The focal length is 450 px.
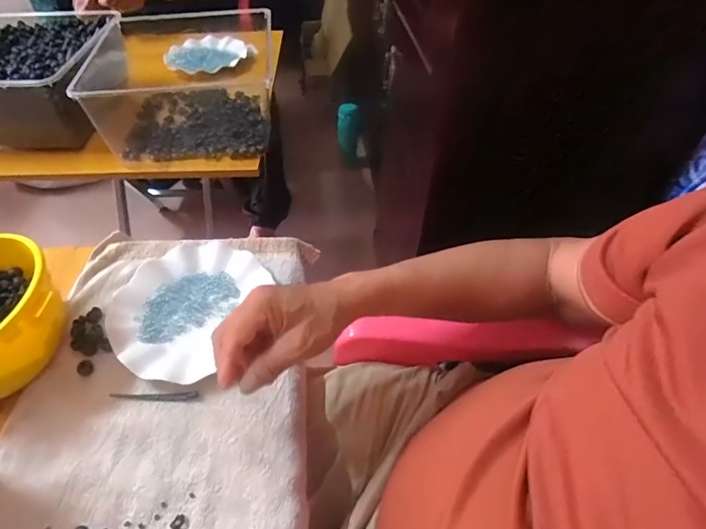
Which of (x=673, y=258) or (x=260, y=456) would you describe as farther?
(x=260, y=456)

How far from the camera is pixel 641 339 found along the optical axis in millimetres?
280

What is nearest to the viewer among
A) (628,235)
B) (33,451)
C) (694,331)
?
(694,331)

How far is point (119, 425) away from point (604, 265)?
0.450 m

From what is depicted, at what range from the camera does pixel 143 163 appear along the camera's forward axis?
0.712m

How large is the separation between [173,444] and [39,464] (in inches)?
4.83

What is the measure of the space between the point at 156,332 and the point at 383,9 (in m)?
0.941

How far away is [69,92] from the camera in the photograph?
0.580 m

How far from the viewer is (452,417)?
0.410 meters

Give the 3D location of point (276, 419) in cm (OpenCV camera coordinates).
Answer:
(-7.6, 14.8, 43.5)

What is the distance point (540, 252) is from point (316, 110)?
4.179 feet

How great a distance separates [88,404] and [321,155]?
1.356 m

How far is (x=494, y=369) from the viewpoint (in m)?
0.566

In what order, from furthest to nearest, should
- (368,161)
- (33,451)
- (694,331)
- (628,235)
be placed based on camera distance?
(368,161)
(33,451)
(628,235)
(694,331)

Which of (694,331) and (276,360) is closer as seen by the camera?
(694,331)

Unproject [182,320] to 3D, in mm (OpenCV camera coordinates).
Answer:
(-198, 65, 500)

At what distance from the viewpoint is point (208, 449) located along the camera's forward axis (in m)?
0.414

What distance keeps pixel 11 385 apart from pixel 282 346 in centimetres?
28.6

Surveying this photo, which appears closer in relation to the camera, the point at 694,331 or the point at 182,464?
the point at 694,331

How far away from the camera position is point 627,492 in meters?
0.256

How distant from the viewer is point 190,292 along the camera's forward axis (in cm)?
52.3

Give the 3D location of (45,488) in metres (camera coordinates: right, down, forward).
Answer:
(-0.276, 0.200, 0.384)

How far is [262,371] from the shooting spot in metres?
0.367
